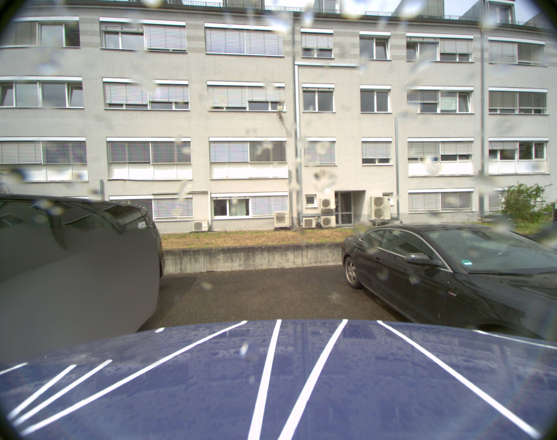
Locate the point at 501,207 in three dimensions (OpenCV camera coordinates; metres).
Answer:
(9.31, -0.64, 8.21)

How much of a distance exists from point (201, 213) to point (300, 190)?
5.67 meters

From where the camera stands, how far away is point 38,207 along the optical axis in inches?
395

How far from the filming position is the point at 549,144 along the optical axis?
40.6 feet

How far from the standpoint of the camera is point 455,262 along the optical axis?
125 inches

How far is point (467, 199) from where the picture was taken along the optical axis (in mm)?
12114

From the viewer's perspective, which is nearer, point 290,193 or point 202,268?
point 202,268

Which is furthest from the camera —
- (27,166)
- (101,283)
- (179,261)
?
(27,166)

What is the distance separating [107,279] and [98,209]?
33.9ft

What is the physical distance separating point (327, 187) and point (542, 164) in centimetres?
1430

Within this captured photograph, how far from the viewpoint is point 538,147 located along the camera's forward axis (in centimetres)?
1289

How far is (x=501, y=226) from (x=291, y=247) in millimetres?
9189

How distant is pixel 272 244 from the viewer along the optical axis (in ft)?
21.8

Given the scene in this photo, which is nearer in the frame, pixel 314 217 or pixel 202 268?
pixel 202 268

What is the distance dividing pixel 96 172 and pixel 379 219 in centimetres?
1525

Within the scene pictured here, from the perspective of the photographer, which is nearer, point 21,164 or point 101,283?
point 101,283

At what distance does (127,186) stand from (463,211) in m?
19.5

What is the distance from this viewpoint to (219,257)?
542cm

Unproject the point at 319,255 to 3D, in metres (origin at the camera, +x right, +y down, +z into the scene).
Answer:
(1.16, 0.96, 5.69)

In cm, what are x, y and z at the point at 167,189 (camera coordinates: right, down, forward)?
(-598, -173, 1049)

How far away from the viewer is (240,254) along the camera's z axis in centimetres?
546

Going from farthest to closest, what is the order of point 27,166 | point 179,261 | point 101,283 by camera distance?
1. point 27,166
2. point 179,261
3. point 101,283

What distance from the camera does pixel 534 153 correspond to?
1340cm
